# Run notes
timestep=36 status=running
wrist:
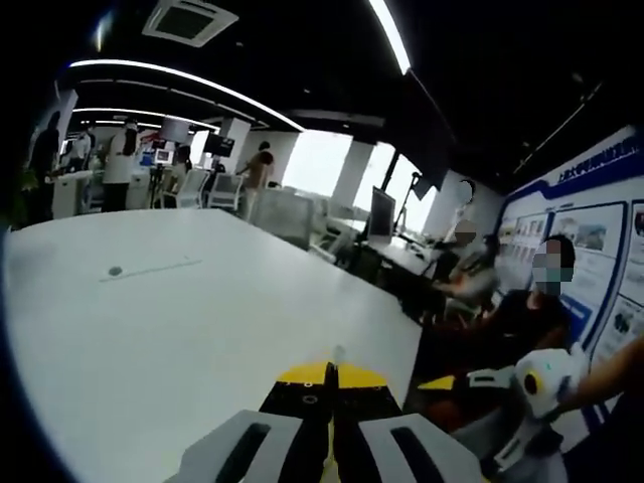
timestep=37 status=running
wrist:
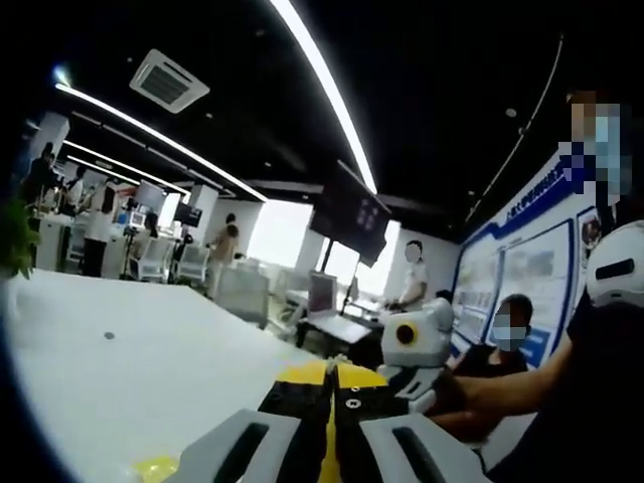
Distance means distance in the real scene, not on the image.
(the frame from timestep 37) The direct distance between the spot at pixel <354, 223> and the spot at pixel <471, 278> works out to 2.78 metres.
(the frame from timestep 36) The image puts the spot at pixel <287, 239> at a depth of 1.52 metres.
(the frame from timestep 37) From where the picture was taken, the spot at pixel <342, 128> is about 1.86 metres away.
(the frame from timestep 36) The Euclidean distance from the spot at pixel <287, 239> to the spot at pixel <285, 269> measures 0.92 metres.
